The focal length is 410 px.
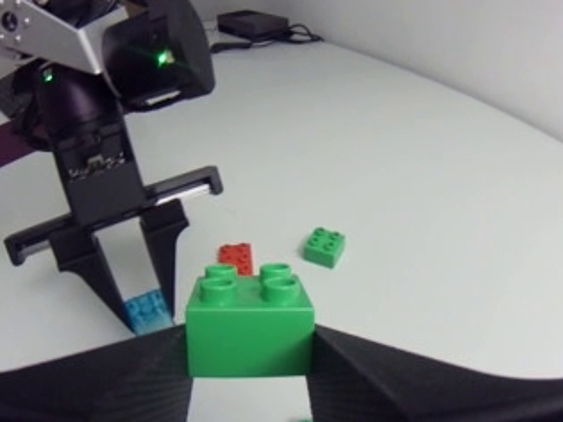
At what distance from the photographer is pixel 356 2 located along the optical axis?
2.917ft

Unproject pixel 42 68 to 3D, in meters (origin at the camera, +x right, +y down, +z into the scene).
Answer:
(-0.153, -0.094, 0.219)

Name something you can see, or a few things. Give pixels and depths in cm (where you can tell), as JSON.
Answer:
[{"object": "red brick", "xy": [233, 260]}, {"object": "green two-by-two brick", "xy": [251, 322], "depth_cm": 9.6}]

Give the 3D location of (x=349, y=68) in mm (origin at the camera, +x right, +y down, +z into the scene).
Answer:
(151, -312, 849)

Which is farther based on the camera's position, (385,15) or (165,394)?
(385,15)

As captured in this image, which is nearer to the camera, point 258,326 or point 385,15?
point 258,326

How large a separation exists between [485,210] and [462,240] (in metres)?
0.072

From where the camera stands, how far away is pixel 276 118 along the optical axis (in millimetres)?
654

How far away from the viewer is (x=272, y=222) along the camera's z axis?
44.3 cm

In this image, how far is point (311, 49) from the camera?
3.216 ft

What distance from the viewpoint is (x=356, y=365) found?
0.213 ft

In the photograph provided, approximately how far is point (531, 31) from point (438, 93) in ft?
0.756

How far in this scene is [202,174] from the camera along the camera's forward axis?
0.946 feet

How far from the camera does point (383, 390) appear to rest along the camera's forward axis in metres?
0.051

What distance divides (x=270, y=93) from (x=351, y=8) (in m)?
0.386

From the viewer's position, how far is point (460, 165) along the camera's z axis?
52.3cm

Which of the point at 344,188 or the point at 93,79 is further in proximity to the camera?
the point at 344,188

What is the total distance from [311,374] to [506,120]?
0.705m
